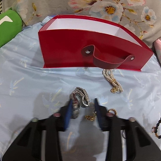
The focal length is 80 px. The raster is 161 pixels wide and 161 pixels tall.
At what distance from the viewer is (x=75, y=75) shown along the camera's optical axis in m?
0.162

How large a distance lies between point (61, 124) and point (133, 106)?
0.155 m

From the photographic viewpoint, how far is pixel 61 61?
161 mm

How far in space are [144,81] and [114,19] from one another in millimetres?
443

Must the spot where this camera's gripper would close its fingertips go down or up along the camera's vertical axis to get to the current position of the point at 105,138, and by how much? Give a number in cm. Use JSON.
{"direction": "down", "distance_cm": 6.1}

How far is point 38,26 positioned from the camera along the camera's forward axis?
0.996 ft

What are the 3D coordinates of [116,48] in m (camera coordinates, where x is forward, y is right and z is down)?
(0.144, 0.079, -0.069)

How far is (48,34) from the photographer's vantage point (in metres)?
0.104

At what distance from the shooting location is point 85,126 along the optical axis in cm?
10.5

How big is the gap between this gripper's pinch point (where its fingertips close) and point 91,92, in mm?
24

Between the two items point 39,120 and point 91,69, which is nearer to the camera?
point 39,120

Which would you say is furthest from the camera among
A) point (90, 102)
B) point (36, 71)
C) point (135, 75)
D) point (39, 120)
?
point (135, 75)

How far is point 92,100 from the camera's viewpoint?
135 millimetres

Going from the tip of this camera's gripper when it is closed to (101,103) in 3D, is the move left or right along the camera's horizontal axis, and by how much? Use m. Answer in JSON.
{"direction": "right", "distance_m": 0.035}

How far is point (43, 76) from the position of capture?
151mm

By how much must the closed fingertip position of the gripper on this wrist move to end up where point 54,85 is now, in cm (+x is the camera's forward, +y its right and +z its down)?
(1.1, -5.5, -2.5)

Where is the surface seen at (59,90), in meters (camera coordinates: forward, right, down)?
(0.138, -0.040, 0.018)

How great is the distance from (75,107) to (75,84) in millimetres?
52

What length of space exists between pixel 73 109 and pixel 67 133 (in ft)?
0.135

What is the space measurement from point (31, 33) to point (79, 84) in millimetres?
357

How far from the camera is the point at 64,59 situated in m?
0.157

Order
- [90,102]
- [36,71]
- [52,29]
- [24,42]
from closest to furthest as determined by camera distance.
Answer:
[52,29] → [90,102] → [36,71] → [24,42]

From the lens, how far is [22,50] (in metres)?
0.203

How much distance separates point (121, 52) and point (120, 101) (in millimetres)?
112

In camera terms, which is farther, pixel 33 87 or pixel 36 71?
pixel 36 71

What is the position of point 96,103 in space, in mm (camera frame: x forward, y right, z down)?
(105, 23, 34)
